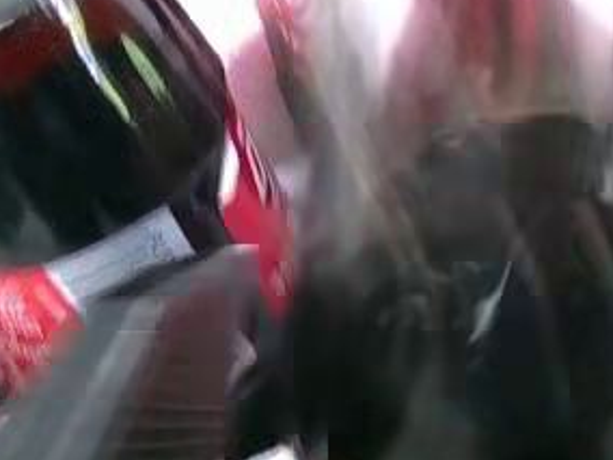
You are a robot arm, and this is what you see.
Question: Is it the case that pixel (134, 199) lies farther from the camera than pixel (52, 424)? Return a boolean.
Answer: True

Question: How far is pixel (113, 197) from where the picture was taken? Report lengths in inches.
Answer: 4.6 inches

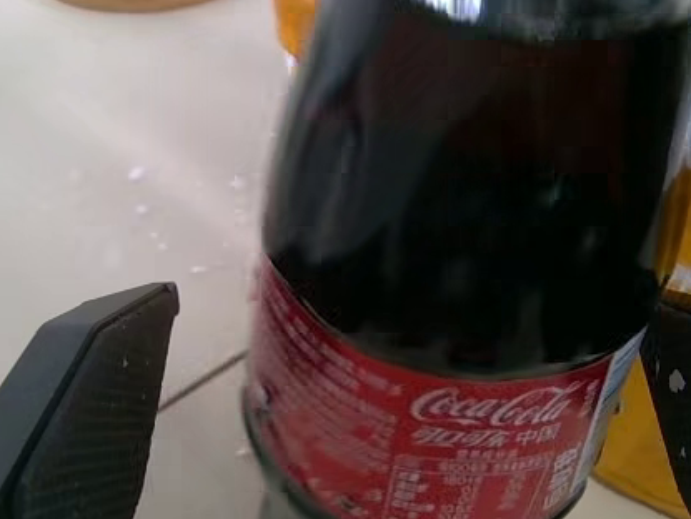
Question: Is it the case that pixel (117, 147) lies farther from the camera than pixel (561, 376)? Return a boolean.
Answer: True

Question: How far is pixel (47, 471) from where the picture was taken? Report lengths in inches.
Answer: 2.4 inches

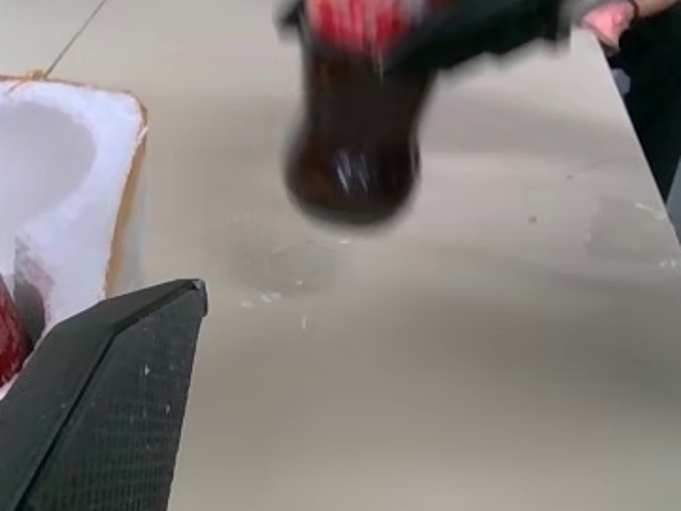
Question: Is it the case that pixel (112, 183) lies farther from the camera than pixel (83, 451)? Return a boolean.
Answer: True

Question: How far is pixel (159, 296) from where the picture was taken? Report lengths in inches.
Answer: 3.6 inches

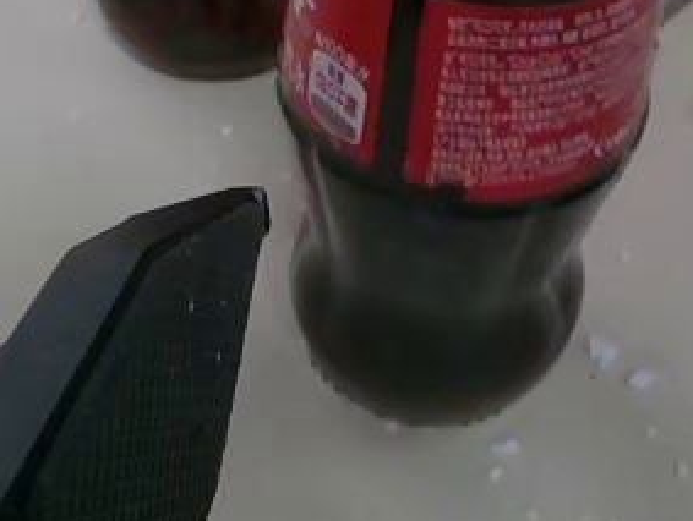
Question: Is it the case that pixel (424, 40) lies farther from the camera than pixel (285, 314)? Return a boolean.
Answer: False

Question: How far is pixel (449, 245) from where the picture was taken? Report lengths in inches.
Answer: 5.6 inches

